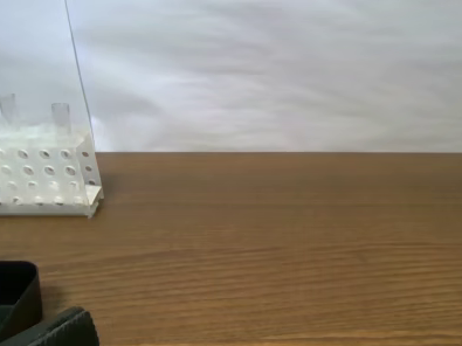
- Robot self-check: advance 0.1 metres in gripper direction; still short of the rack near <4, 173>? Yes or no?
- yes
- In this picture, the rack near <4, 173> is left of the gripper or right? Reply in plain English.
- Relative to the gripper, the rack near <4, 173> is on the left.
